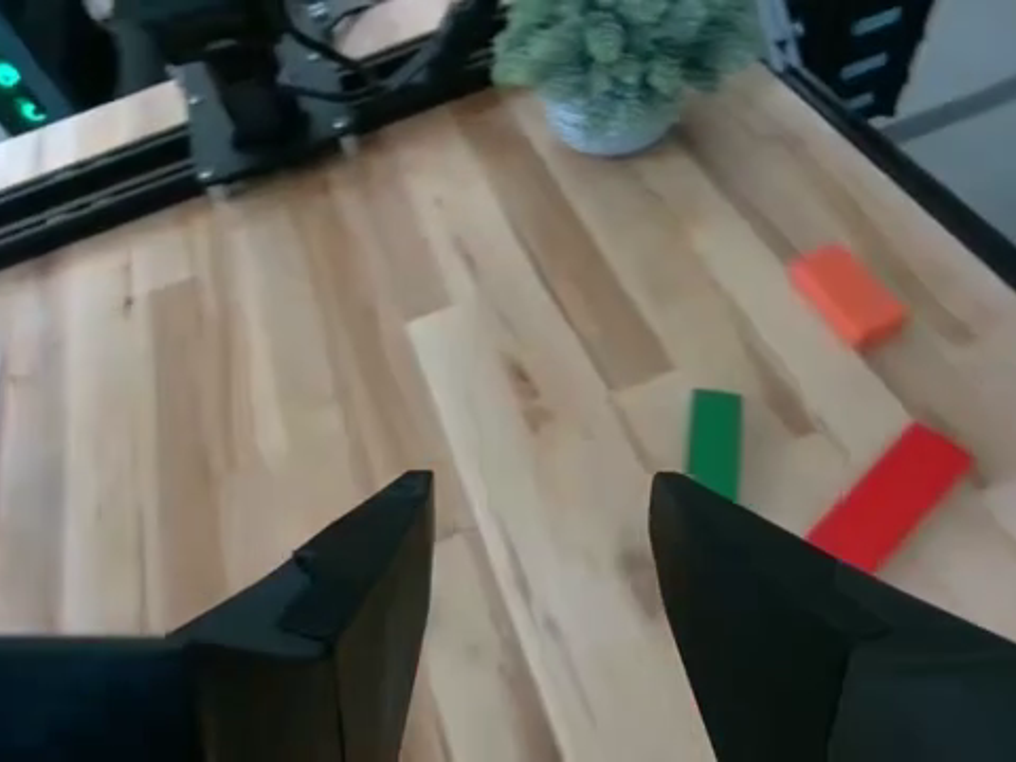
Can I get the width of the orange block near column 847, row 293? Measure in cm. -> 3.8 cm
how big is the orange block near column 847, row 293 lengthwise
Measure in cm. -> 6.4 cm
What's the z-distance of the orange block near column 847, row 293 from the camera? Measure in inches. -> 14.3 in
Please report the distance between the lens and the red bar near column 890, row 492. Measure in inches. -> 11.9 in
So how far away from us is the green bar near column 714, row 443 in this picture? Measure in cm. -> 33.0 cm
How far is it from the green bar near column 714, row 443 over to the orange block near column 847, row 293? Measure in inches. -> 4.6 in
